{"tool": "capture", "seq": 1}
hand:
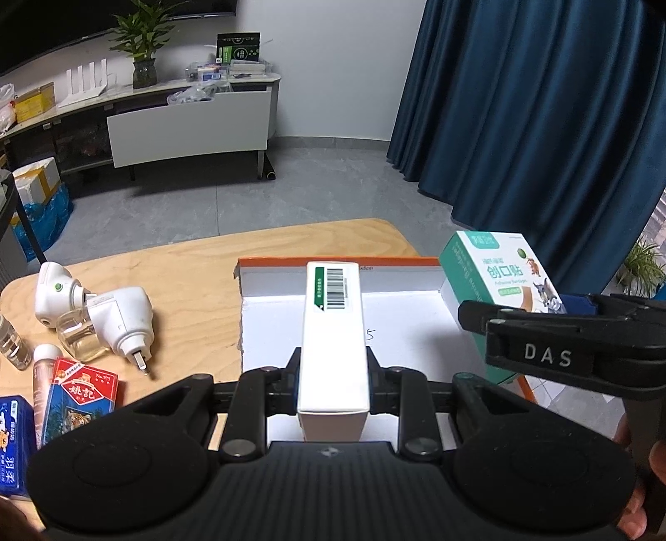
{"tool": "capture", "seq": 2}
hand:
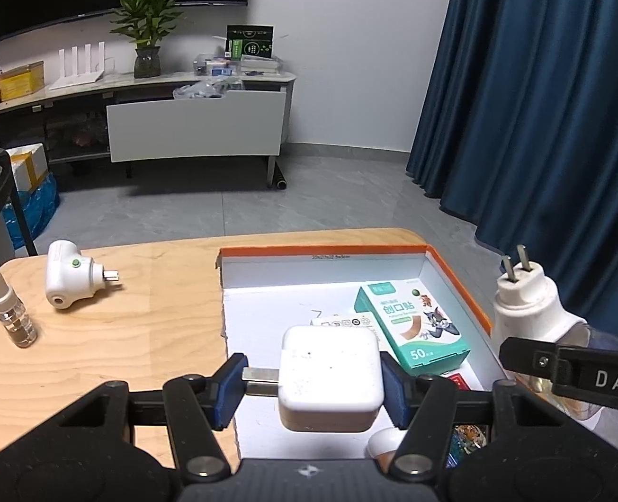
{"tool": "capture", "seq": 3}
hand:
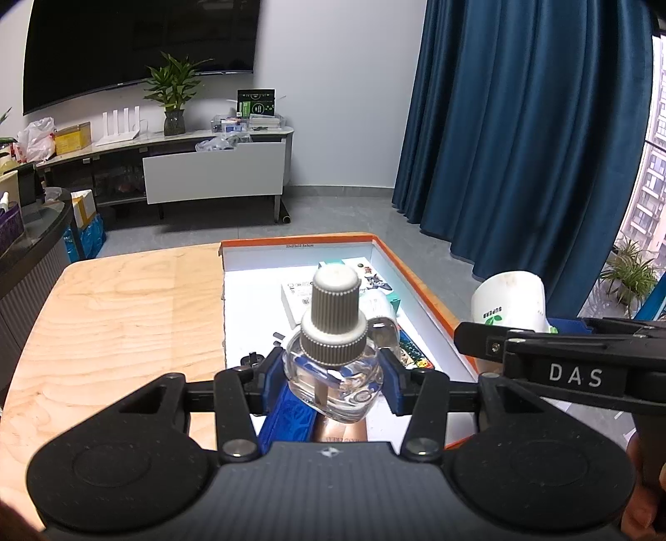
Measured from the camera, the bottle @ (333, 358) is 11.6 cm away.
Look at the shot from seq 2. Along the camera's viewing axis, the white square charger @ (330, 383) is 12.3 cm out.
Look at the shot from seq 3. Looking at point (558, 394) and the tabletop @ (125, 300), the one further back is the tabletop @ (125, 300).
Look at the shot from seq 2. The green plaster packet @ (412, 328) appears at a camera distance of 29.1 cm.
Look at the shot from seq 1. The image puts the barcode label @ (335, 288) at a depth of 13.5 cm.
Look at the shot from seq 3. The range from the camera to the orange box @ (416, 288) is 36.7 cm.
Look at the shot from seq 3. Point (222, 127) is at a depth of 121.3 cm.
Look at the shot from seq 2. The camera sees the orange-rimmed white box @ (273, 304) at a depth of 33.7 cm.
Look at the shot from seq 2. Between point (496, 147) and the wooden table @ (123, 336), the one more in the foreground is the wooden table @ (123, 336).
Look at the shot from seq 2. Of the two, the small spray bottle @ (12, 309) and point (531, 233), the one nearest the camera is the small spray bottle @ (12, 309).
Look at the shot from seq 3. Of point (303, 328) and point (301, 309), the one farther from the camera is point (301, 309).
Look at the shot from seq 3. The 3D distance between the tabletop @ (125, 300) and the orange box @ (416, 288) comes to 38.0 cm.
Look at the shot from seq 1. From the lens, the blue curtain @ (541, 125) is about 75.1 cm away.
